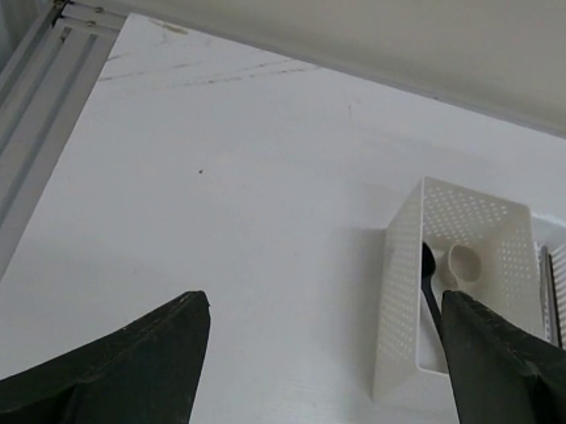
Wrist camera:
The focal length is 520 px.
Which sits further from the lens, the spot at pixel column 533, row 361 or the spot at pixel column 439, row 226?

the spot at pixel column 439, row 226

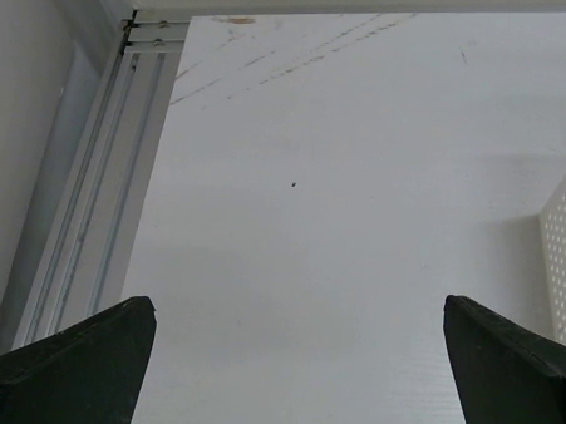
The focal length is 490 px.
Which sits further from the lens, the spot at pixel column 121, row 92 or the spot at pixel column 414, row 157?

the spot at pixel column 121, row 92

